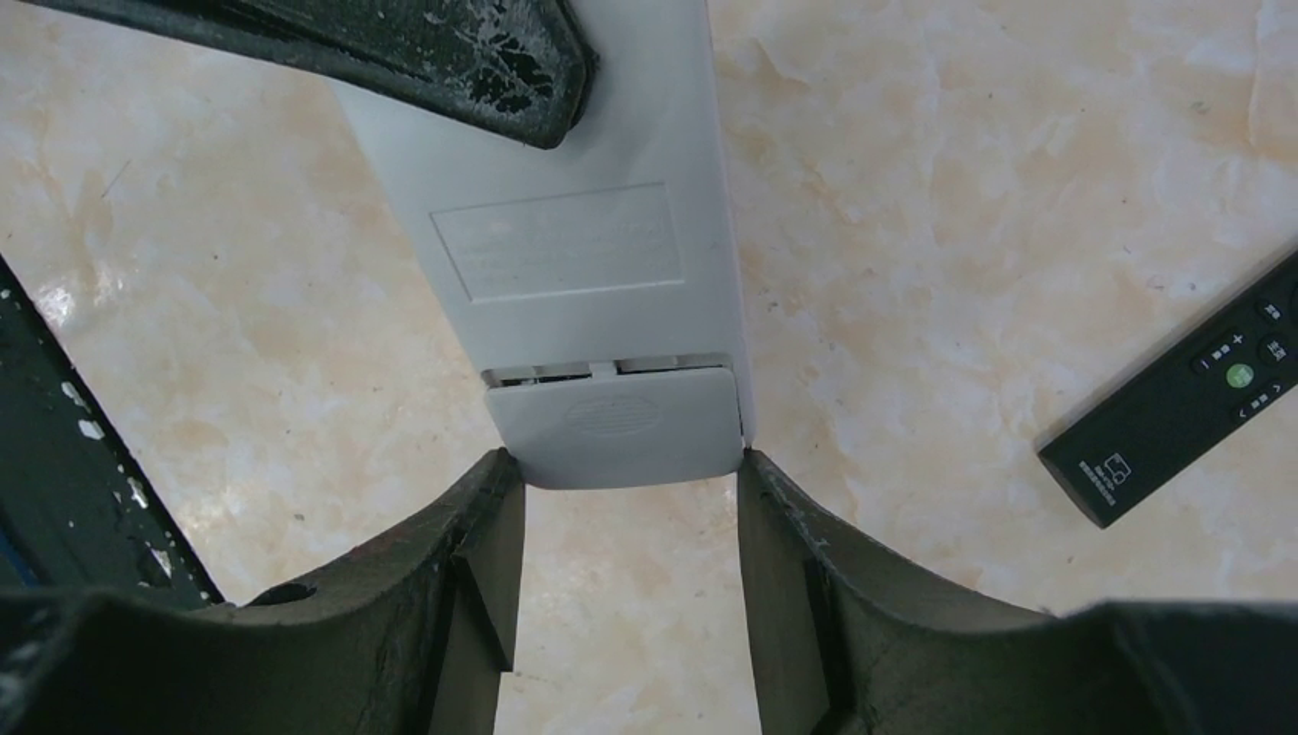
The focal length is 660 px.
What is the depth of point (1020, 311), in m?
0.26
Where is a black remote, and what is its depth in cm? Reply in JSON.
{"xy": [1214, 382], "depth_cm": 24.3}
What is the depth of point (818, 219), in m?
0.25
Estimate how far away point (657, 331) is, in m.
0.12
